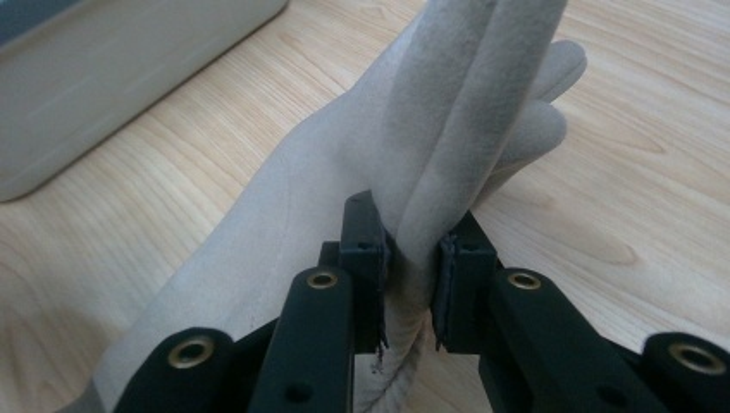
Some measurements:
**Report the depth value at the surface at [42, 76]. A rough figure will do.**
Around 0.19 meters.

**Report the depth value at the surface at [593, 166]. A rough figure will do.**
Around 0.19 meters.

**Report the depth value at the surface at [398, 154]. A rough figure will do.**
Around 0.08 meters.

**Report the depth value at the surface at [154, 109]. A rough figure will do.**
Around 0.25 meters.

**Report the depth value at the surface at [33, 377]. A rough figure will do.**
Around 0.17 meters.

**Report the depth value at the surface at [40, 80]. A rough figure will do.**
Around 0.19 meters.

